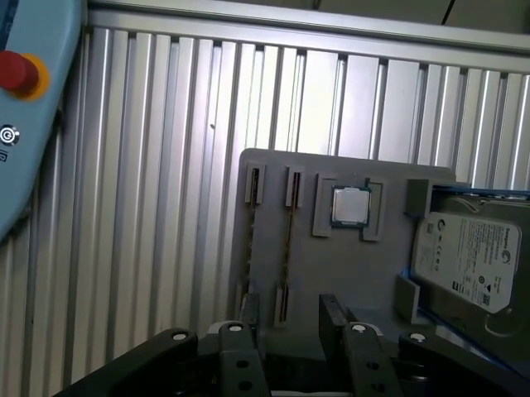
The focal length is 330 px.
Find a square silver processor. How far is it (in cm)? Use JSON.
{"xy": [352, 206], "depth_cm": 29.4}
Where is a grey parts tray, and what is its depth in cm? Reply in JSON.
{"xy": [348, 282], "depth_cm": 30.9}
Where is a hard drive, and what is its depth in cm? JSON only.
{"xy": [468, 260], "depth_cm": 22.6}
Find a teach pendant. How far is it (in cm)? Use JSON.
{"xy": [25, 108], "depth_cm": 25.9}
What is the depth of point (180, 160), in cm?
30.5
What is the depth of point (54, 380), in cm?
31.6
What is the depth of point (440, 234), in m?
0.260
